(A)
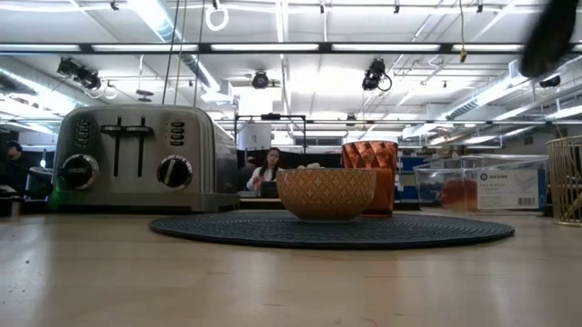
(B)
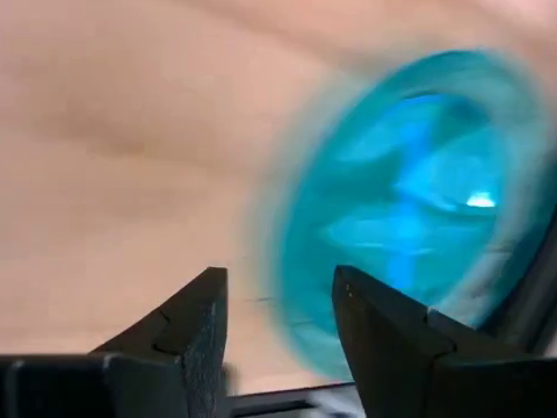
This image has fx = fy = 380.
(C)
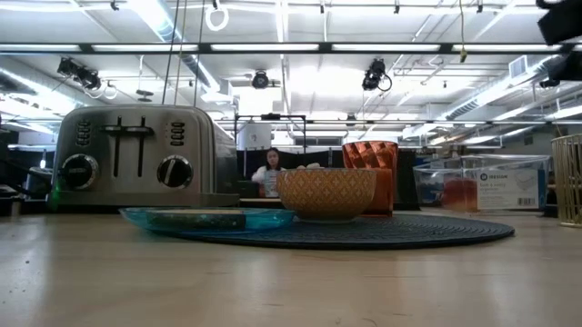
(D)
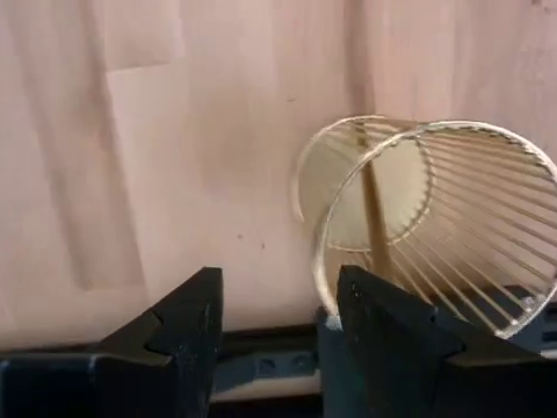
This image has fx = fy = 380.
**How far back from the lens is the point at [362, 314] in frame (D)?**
9.2 cm

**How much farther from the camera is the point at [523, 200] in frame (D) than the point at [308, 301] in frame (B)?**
5.5 cm

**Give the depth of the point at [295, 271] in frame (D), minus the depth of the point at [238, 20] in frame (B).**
11.7 cm

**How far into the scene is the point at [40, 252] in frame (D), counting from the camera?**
22.1 cm

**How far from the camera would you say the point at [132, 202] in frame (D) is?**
21.6 cm

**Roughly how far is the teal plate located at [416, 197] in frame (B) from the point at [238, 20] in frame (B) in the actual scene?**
11.3 cm

